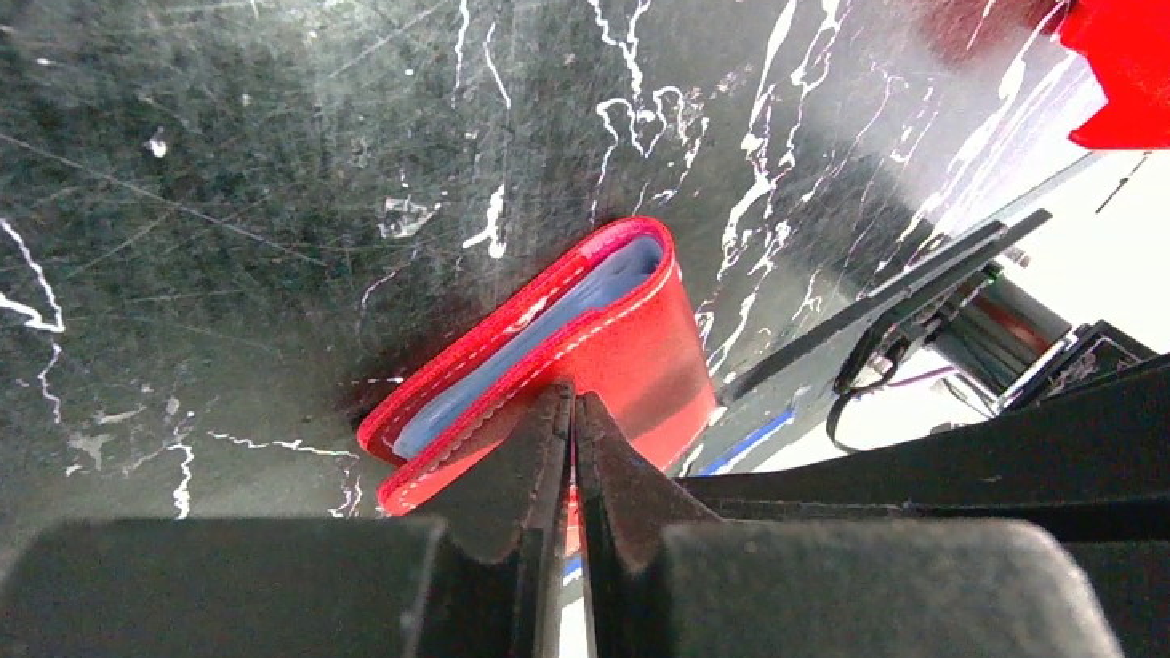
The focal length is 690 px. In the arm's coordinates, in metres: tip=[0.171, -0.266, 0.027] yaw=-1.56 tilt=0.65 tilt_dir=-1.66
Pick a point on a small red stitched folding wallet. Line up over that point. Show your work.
Small red stitched folding wallet: pixel (594, 327)
Where the gripper would land: (527, 351)
Error right in the picture ≈ 0.007 m
Error up in the picture ≈ 0.021 m
Picture right, in the arm's axes = (cos(yaw), sin(yaw)) = (cos(-1.56), sin(-1.56)) = (0.011, -1.000)
Picture up, in the arm's axes = (-sin(yaw), cos(yaw)) = (1.000, 0.011)
Move = error right * picture right + error up * picture up = 0.007 * (0.011, -1.000) + 0.021 * (1.000, 0.011) = (0.021, -0.007) m
Target = tip + move = (0.171, -0.266) + (0.021, -0.007) = (0.192, -0.273) m
Distance to move = sqrt(0.021^2 + (-0.007)^2) = 0.022 m
Lined up to begin with (within 0.02 m)? 0.022 >= 0.02, so no
